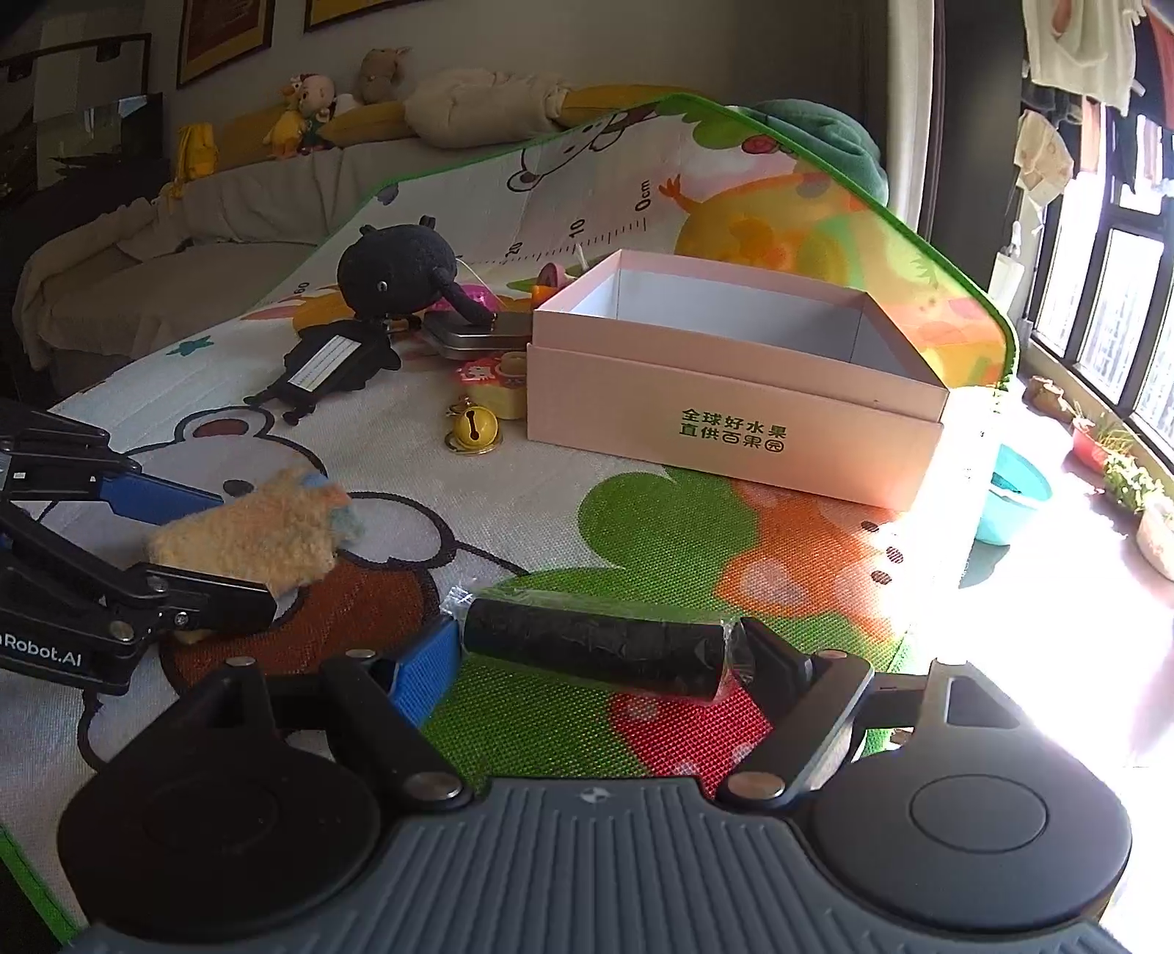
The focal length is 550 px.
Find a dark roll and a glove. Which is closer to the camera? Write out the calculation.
Dark roll: at (595, 646), depth ≈ 12.5 cm
Glove: at (250, 533), depth ≈ 16.7 cm
Depths: 12.5 < 16.7
Closer: dark roll
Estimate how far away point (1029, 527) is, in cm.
102.7
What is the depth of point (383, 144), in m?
1.16
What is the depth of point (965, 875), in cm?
3.5
